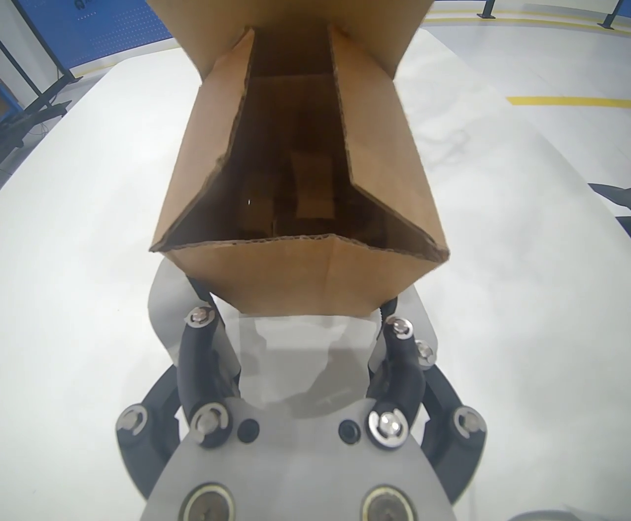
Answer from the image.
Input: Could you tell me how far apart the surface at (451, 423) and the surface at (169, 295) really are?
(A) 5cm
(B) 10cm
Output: (B)
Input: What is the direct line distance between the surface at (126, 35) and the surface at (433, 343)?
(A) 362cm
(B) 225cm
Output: (A)
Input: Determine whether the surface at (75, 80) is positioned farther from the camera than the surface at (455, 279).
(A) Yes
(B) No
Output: (A)
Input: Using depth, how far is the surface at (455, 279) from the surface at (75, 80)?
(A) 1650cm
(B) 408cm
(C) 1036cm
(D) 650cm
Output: (B)
